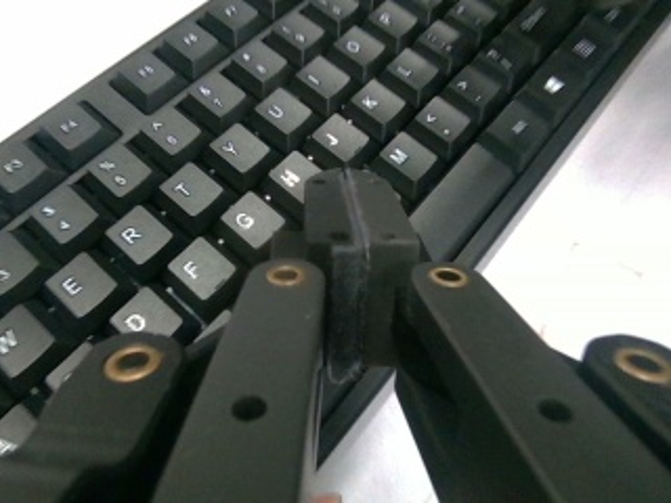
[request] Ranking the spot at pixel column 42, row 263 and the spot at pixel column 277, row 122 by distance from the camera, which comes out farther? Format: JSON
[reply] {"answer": "spot at pixel column 277, row 122"}
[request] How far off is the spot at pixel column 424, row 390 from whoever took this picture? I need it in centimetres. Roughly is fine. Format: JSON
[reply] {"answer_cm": 8}
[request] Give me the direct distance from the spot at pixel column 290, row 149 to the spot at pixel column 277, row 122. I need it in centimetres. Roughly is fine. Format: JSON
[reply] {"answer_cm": 1}
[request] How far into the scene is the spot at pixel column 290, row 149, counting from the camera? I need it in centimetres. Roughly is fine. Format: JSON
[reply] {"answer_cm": 14}
